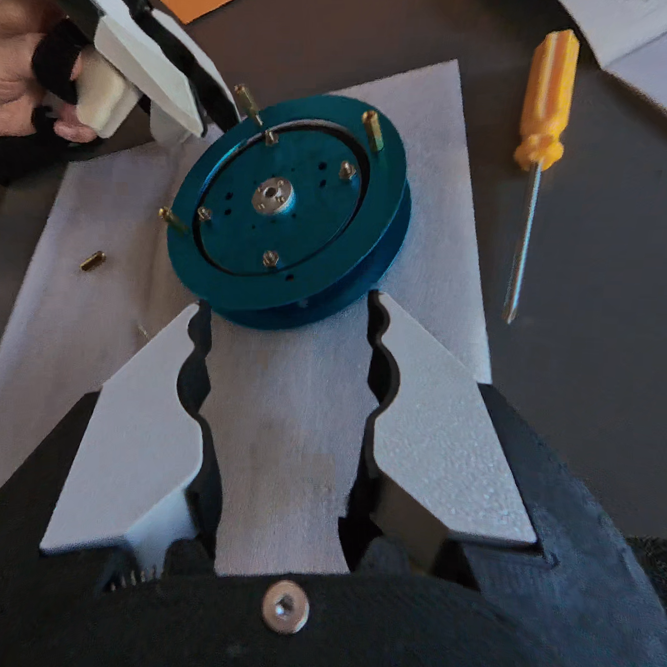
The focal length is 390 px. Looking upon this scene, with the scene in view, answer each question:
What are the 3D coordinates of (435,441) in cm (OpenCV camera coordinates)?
(2.0, 2.2, 8.1)

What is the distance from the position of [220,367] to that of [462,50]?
214mm

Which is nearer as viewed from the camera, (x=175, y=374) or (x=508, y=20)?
(x=175, y=374)

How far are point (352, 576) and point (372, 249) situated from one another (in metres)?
0.123

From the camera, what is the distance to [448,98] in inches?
8.28

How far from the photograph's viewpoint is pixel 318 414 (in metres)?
0.164

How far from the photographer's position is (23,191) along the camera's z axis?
0.299 metres

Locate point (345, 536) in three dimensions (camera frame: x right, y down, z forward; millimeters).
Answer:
(3, 74, 144)

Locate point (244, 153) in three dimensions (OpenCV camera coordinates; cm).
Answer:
(-4.7, -9.3, 20.0)

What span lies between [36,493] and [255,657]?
0.155 ft

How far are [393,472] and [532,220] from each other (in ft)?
0.445

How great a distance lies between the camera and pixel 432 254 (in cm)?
17.9

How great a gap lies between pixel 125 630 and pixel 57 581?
0.62 inches

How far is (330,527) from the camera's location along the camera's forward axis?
14.6 centimetres

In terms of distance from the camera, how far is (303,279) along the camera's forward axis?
15.9cm

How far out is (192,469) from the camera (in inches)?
2.75

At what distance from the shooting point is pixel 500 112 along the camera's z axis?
0.658 ft

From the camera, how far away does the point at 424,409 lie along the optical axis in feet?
0.289

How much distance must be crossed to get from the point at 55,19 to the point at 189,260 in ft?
0.607
